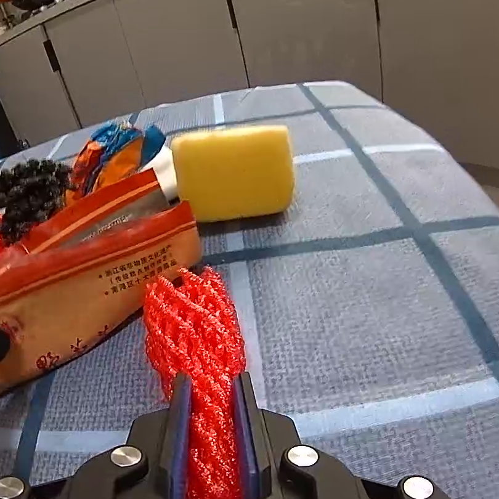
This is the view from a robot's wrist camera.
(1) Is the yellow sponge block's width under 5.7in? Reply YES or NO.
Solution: YES
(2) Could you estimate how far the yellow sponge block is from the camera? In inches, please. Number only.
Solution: 8.2
